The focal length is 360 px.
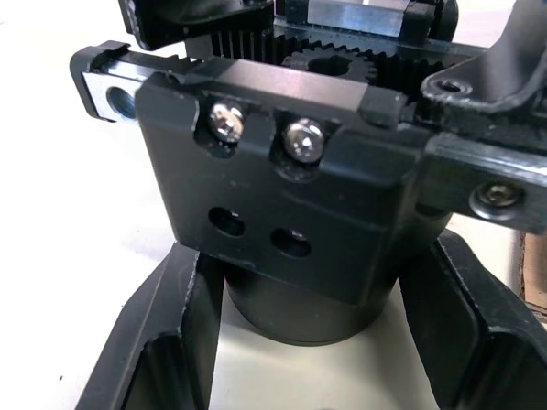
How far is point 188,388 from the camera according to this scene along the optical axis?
6.3 centimetres

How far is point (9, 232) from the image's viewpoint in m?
0.109

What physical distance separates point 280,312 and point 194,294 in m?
0.018

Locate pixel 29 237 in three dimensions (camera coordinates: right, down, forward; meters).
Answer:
(-0.072, 0.010, 0.107)

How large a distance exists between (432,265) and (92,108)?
0.224ft

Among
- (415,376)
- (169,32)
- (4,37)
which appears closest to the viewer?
(169,32)

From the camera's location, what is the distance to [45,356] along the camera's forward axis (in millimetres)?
84

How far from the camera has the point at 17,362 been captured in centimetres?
8.3

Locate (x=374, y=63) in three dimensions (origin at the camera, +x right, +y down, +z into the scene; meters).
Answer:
(0.018, -0.025, 0.064)

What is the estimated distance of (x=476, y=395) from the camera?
61 millimetres

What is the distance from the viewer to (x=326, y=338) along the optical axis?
0.267ft

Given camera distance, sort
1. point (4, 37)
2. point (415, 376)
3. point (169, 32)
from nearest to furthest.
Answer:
point (169, 32)
point (415, 376)
point (4, 37)

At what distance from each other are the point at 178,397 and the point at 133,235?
5.7cm

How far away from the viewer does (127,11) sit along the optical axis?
57mm

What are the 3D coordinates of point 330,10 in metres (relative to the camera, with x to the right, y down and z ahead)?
(0.010, -0.036, 0.066)

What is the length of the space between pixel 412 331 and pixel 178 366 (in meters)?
0.048

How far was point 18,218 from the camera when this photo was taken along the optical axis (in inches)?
4.43

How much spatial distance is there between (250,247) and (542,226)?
0.136 ft

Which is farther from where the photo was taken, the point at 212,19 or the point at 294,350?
the point at 294,350

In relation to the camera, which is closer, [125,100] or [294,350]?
[125,100]

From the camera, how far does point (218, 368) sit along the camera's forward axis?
0.083 meters

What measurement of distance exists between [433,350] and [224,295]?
51mm
